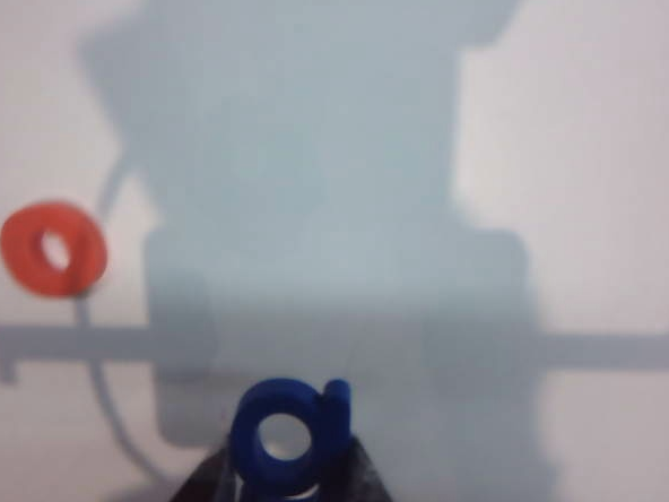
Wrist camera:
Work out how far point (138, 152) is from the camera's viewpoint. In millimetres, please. Its depth is about 124 mm.
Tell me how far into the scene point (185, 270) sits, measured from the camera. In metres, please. Depth: 0.132 m.
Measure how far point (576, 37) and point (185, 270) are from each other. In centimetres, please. The distance is about 10.8 cm.
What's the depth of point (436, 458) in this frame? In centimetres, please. Close to 14.6 cm.
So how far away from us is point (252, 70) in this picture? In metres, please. The depth is 0.118 m.
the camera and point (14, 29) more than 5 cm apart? yes
